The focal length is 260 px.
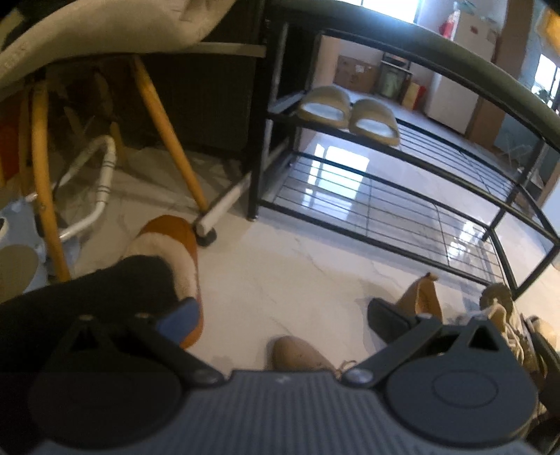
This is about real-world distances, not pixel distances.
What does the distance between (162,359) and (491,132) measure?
303.1cm

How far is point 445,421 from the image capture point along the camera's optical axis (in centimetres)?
3.6

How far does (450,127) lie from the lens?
209.5 centimetres

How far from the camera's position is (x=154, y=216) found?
0.567 metres

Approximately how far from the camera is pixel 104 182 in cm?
39.2

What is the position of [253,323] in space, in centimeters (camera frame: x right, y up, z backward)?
(-4.6, -14.1, -42.0)

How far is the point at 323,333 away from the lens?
1.397 feet

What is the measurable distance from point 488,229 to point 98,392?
39.56 inches

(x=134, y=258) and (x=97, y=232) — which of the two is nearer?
(x=134, y=258)

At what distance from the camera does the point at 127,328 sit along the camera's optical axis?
81mm

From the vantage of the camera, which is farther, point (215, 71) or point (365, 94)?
point (365, 94)

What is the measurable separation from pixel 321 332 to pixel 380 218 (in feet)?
1.324

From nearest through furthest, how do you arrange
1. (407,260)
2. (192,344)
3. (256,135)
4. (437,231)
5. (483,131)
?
1. (192,344)
2. (256,135)
3. (407,260)
4. (437,231)
5. (483,131)

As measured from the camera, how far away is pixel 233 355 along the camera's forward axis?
1.230 ft

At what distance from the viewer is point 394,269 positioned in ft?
1.832

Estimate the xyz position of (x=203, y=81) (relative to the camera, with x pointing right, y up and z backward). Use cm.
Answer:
(-19.9, 40.5, -55.5)

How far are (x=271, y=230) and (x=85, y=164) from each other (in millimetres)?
703

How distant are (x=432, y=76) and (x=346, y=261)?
285.7 centimetres

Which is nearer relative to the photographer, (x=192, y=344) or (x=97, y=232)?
(x=192, y=344)

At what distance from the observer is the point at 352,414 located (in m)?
0.045

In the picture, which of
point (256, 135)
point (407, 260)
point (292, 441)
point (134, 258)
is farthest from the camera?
point (407, 260)

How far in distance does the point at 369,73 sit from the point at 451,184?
1935mm

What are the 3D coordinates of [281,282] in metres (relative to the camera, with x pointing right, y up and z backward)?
(0.001, -0.082, -0.490)
